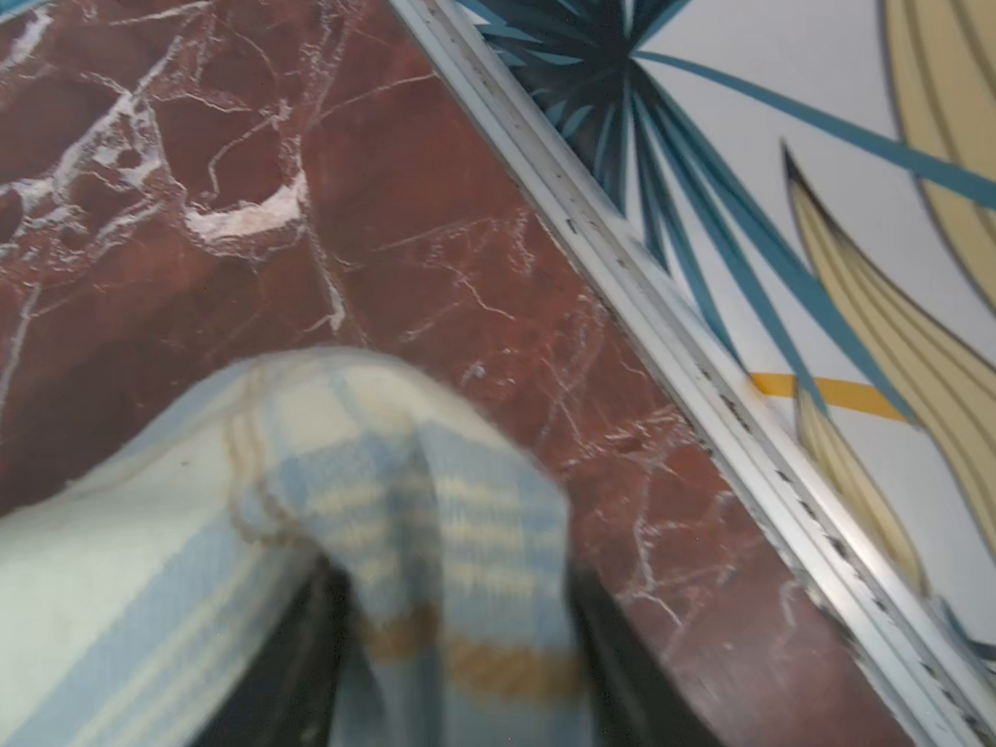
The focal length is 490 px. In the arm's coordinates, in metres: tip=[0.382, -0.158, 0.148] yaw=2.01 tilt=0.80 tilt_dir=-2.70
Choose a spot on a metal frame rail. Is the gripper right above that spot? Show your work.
Metal frame rail: pixel (634, 270)
Where the gripper would land: (456, 532)
Gap right in the picture ≈ 0.110 m
Gap up in the picture ≈ 0.137 m
Picture right, in the arm's axes = (cos(yaw), sin(yaw)) = (cos(2.01), sin(2.01)) = (-0.425, 0.905)
Picture up, in the arm's axes = (-sin(yaw), cos(yaw)) = (-0.905, -0.425)
Move = gap right × picture right + gap up × picture up = 0.110 × (-0.425, 0.905) + 0.137 × (-0.905, -0.425) = (-0.171, 0.041) m
Goal = tip + move = (0.382, -0.158) + (-0.171, 0.041) = (0.211, -0.117) m
Distance to move = √((-0.171)² + 0.041²) = 0.176 m
Lined up (within 0.02 m)? 0.176 ≥ 0.02, so no
